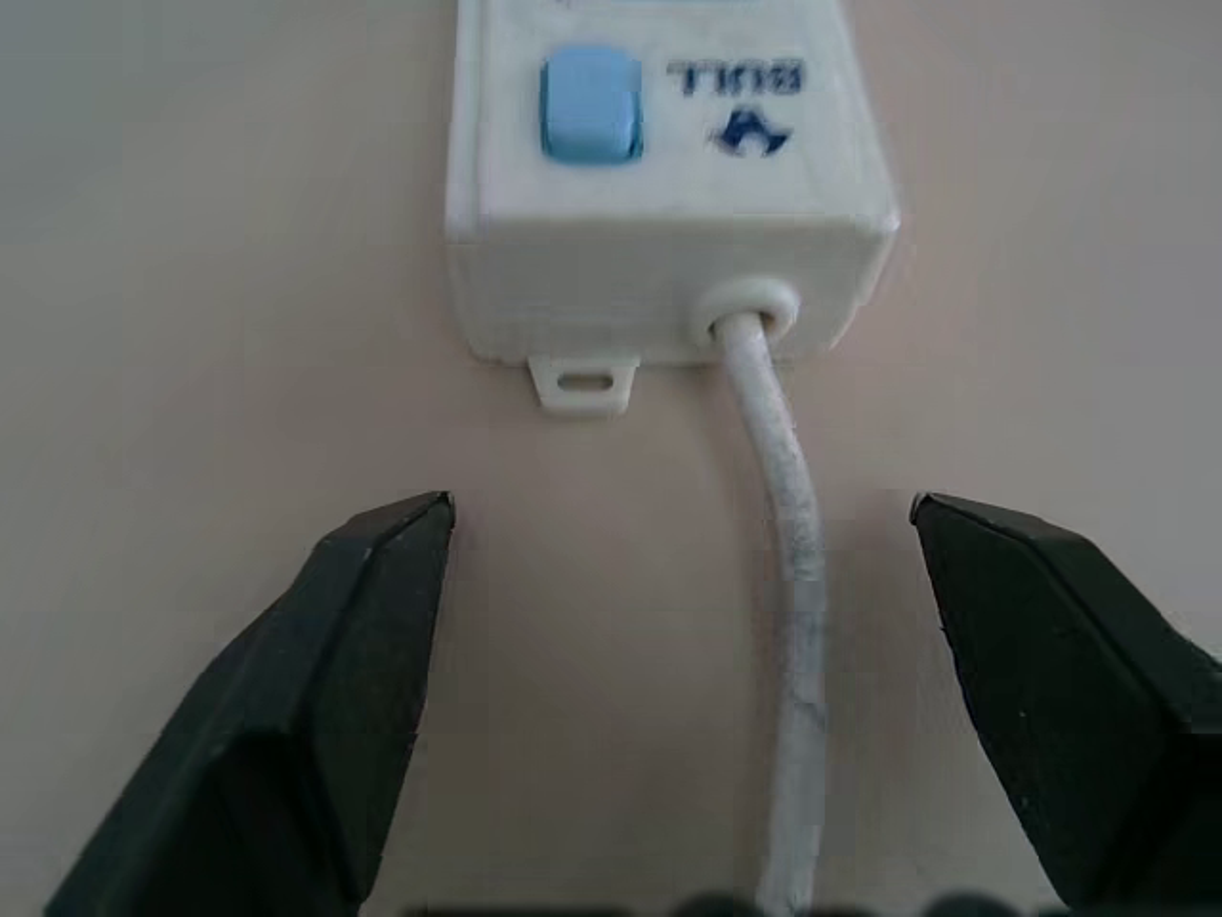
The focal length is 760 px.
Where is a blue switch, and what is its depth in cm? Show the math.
Position in the image: (592, 85)
Endpoints: (541, 106), (640, 106)
Apparent size = 640 - 541 = 99 px
Physical size ≈ 1.3 cm
Distance = focal length · physical size / apparent size = 760 · 1.3 / 99 = 10.0 cm
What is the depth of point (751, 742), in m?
0.093
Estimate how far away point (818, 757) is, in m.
0.091
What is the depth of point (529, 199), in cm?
9.1
